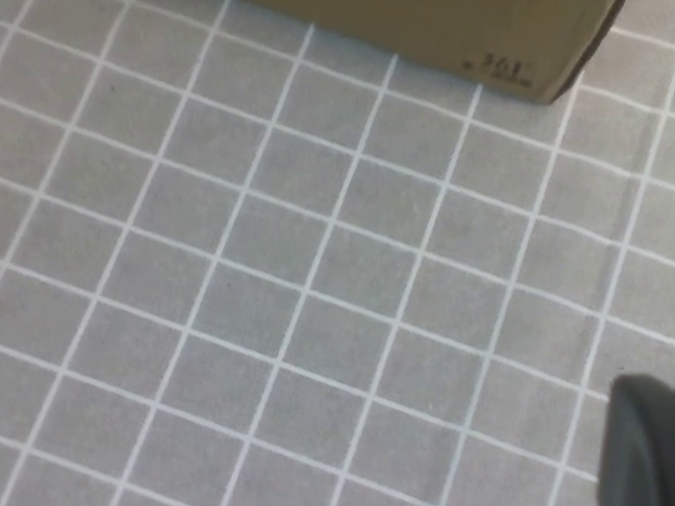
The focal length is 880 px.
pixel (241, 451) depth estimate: 16.4 in
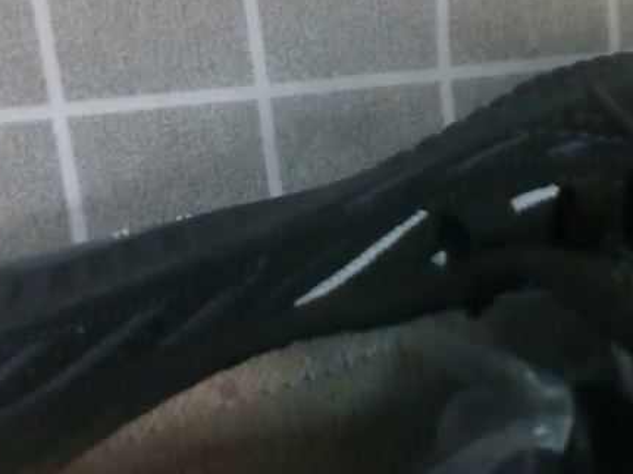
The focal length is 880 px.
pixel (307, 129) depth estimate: 7.2 in
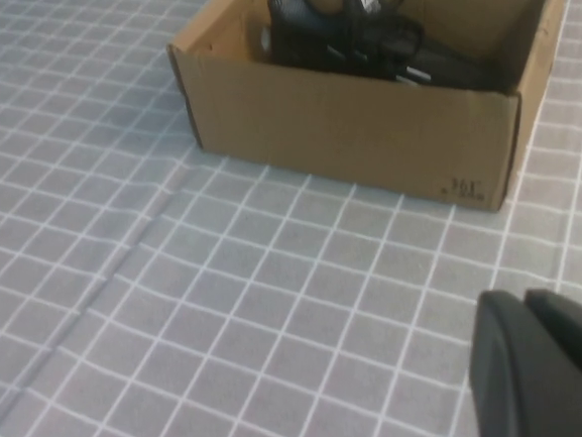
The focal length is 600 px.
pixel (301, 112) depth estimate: 21.7 in
